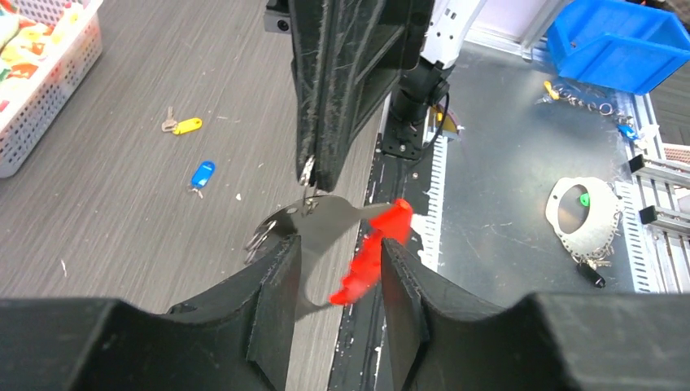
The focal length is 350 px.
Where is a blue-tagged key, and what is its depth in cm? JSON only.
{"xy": [204, 171], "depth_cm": 54.4}
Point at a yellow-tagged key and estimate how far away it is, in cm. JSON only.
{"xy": [188, 125], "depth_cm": 57.5}
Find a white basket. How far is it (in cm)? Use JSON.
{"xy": [29, 113], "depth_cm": 47.9}
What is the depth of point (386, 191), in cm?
58.0
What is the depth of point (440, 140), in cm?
64.4
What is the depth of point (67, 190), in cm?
50.3
